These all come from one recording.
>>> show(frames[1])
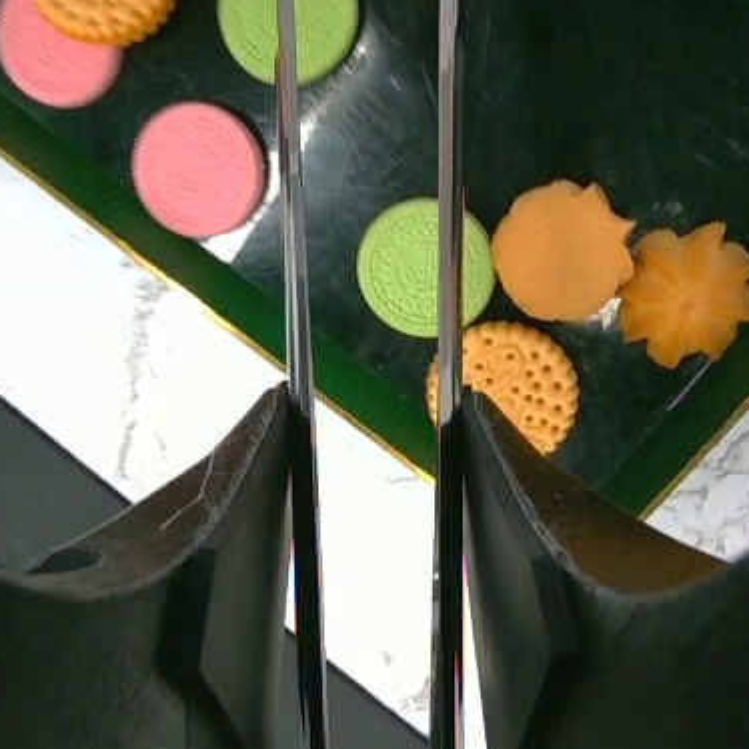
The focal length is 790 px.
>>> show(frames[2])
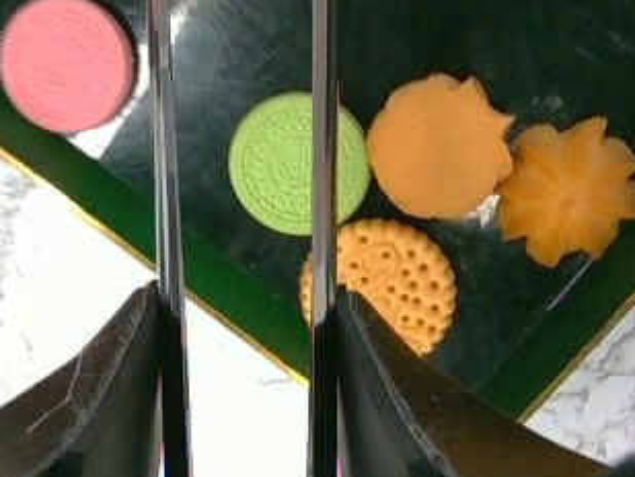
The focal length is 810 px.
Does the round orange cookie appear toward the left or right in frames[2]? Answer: Right.
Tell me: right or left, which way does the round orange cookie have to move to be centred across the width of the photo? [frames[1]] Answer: Left.
